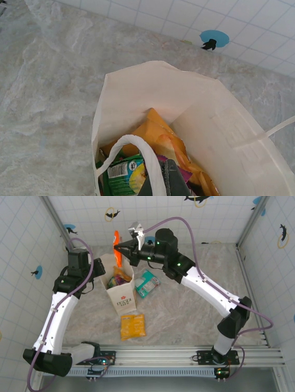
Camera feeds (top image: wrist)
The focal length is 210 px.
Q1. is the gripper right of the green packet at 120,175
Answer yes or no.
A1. Yes.

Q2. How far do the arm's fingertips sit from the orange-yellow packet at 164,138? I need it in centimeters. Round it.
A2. 18 cm, roughly.

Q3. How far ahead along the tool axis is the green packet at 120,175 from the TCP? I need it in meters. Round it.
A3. Around 0.12 m to go.

